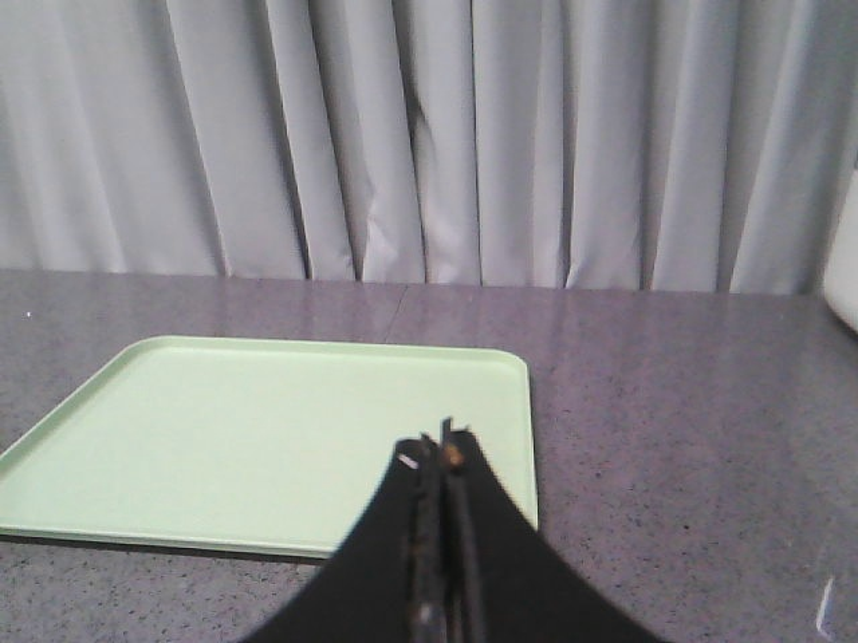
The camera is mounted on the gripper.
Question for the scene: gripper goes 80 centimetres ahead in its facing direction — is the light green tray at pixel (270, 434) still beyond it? No
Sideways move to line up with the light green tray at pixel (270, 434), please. It's 12.4 centimetres left.
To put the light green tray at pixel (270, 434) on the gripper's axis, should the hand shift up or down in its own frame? It's down in the gripper's frame.
